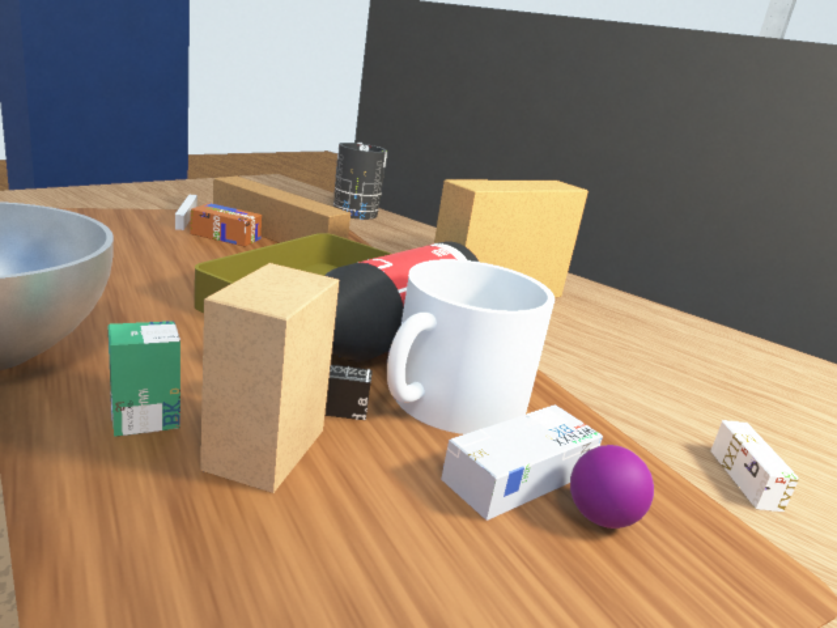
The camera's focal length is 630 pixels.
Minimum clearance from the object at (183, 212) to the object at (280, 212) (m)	0.021
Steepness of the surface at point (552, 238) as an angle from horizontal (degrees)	90
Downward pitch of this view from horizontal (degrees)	22
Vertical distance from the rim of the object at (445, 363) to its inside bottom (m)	0.076
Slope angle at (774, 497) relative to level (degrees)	90
